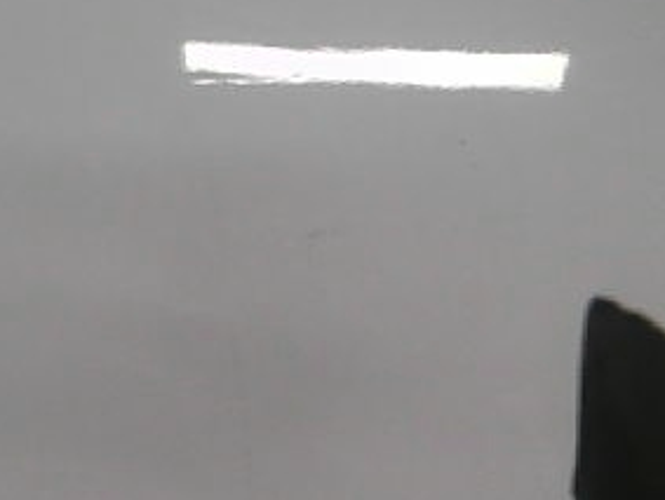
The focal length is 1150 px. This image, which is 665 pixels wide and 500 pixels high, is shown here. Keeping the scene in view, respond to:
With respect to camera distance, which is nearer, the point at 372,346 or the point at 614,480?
the point at 614,480

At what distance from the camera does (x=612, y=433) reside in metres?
0.11

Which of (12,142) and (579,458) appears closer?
(579,458)

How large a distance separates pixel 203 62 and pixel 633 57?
0.446 feet

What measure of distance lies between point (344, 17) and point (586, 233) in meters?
0.10

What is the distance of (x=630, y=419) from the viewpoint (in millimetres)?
106

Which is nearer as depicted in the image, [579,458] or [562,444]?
[579,458]

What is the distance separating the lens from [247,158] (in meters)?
0.37

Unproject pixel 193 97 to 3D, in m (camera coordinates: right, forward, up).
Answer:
(-0.044, 0.364, 0.048)

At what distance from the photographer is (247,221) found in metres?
0.37

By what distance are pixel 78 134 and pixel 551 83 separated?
0.15 metres

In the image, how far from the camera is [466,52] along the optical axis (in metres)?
0.37

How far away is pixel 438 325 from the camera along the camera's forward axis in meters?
0.38

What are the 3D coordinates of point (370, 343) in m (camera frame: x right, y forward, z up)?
(0.012, 0.378, -0.030)

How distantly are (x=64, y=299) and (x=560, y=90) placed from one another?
0.563 feet

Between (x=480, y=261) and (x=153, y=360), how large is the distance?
0.11 meters

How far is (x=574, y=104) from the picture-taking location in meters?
0.37

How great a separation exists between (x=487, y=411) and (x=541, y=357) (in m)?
0.02

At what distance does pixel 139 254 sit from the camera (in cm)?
37.0

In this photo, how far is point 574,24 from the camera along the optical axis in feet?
1.21

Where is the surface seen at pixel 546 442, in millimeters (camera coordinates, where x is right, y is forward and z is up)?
(67, 385, -60)
